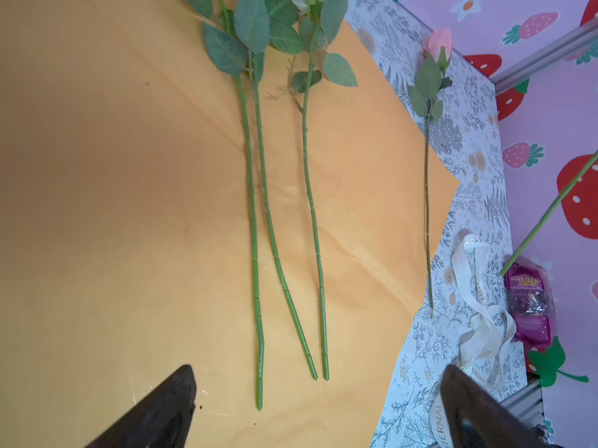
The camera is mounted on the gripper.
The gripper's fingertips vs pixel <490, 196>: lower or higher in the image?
Lower.
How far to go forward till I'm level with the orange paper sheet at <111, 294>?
98 mm.
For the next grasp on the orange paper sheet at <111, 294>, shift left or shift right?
Left.
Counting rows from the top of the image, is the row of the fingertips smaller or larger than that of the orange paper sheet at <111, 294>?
Larger.
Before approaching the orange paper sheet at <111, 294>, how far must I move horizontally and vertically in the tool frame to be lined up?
163 mm left, 41 mm down.
